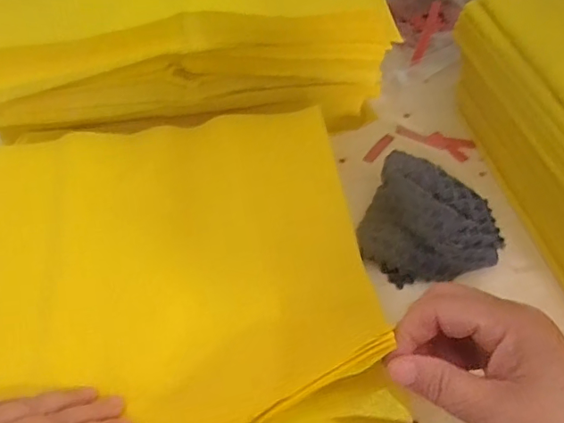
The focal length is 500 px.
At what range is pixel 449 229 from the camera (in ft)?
1.376

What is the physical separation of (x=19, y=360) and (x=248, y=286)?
155mm

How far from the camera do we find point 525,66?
39.0cm

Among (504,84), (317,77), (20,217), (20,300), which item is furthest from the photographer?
(317,77)

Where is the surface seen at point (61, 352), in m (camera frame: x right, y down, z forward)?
(-0.144, 0.092, 0.326)

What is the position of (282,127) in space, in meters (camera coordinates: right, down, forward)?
(0.000, -0.074, 0.437)

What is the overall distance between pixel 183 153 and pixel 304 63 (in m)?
0.142

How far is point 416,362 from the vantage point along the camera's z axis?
0.242m

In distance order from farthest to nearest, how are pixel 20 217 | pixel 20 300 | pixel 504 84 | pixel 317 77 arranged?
pixel 317 77 → pixel 504 84 → pixel 20 217 → pixel 20 300

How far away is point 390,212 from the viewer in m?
0.416

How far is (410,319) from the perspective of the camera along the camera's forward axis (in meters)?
0.257

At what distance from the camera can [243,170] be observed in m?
0.400

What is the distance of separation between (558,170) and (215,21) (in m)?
0.294

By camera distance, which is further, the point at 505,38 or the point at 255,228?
the point at 505,38

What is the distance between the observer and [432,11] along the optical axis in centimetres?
63.6

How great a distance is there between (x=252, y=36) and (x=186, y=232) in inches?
7.12

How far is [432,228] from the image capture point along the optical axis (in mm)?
413

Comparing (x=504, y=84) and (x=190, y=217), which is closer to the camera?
(x=190, y=217)

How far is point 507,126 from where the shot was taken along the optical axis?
0.438 m

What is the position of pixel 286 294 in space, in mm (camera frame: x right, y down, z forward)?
(3, 56, 337)

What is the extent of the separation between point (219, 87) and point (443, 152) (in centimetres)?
23.3

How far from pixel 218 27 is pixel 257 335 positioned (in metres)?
0.254

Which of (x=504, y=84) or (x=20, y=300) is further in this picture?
(x=504, y=84)
